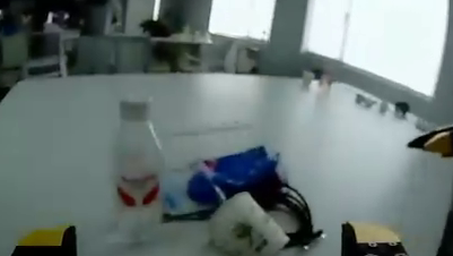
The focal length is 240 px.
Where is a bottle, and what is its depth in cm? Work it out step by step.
Location: (139, 155)
Endpoints: (115, 171), (162, 171)
Apparent span = 162 − 115 = 47 px
Physical span ≈ 4.8 cm
Distance = focal length × physical span ÷ apparent span = 240 × 4.8 ÷ 47 = 24.5 cm
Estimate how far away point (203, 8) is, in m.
4.696
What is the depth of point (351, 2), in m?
2.033
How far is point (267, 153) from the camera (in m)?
0.403
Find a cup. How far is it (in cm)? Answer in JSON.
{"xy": [242, 229], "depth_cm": 24.4}
